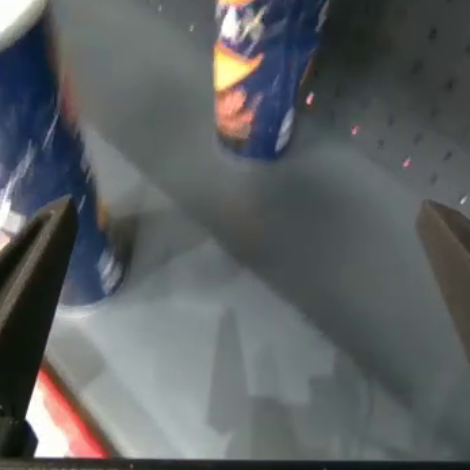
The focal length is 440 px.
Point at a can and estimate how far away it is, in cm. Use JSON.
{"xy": [270, 14], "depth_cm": 27.0}
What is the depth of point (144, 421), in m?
0.267
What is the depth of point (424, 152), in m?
0.338
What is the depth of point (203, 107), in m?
0.422
